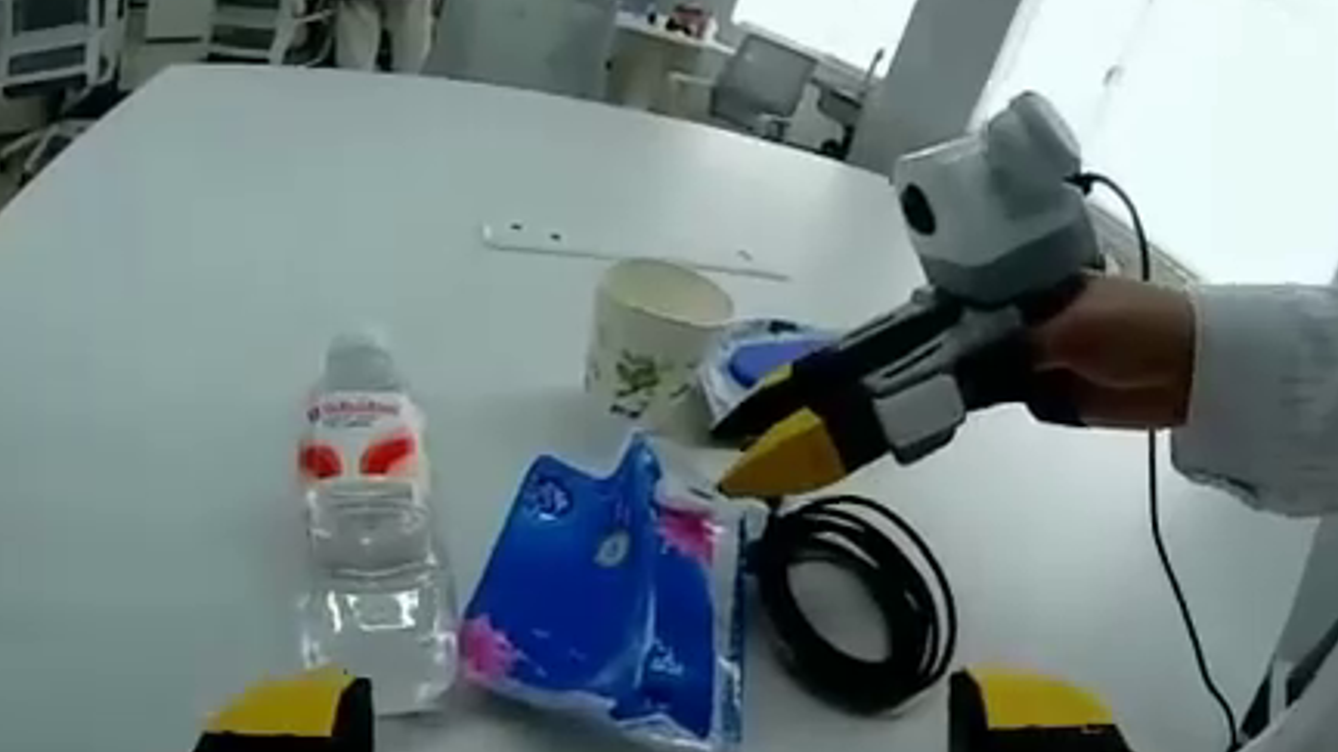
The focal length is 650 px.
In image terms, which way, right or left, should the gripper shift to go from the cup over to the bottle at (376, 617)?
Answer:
left
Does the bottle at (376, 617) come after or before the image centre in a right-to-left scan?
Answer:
after
